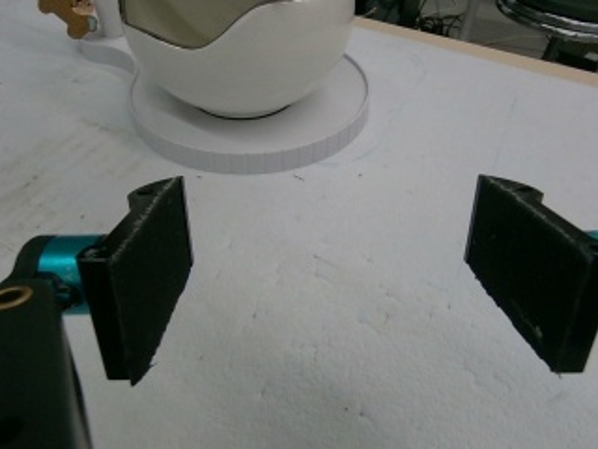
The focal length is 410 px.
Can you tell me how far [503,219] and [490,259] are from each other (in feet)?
0.04

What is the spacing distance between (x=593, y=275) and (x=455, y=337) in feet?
0.36

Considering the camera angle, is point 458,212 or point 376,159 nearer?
point 458,212

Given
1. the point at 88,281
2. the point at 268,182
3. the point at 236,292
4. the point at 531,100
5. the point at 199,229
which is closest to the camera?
the point at 88,281

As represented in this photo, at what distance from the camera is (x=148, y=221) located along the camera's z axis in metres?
0.09

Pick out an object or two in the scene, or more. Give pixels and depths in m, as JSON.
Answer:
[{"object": "bowl", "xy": [238, 64], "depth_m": 0.200}]

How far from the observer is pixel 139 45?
216mm

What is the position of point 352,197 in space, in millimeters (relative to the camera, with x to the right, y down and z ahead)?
(30, -15, 230)

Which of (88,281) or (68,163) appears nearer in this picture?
(88,281)

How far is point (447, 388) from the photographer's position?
0.16 meters

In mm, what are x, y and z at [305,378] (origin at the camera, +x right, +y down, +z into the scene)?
(3, 61, 160)

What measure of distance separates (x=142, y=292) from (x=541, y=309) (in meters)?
0.08

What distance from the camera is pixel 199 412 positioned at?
15.0cm

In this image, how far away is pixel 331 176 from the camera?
0.793 feet

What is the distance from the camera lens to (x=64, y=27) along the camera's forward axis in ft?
1.23

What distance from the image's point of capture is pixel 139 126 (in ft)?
0.84

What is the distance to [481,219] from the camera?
10.7 cm

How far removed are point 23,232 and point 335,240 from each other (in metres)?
0.16
